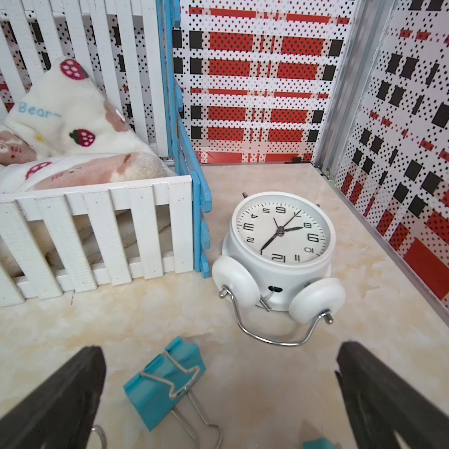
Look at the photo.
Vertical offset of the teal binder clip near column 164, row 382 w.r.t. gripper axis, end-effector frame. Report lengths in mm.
Down 75 millimetres

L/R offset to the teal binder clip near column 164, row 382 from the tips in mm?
Left 36 millimetres

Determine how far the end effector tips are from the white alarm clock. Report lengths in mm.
128 millimetres

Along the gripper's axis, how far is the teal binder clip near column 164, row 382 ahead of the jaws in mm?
41 millimetres

